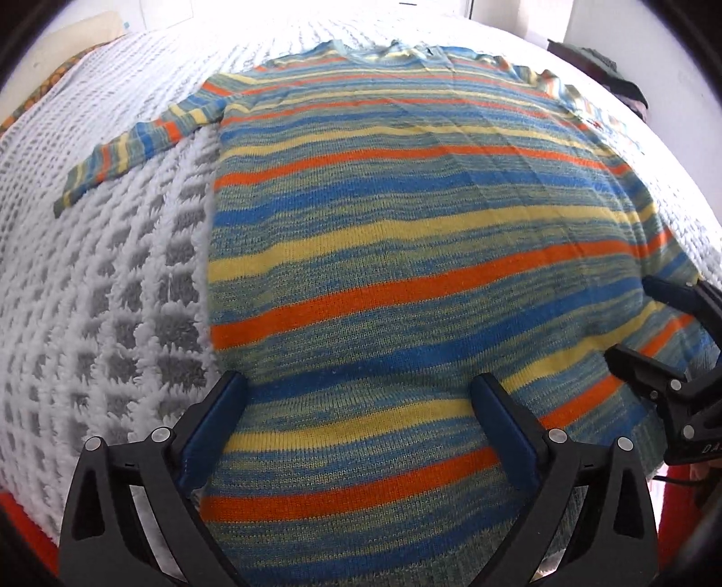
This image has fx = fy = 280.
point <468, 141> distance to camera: 163 mm
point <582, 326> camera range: 112 mm
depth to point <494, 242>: 125 mm
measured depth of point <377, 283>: 113 mm
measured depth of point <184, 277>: 115 mm
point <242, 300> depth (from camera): 111 mm
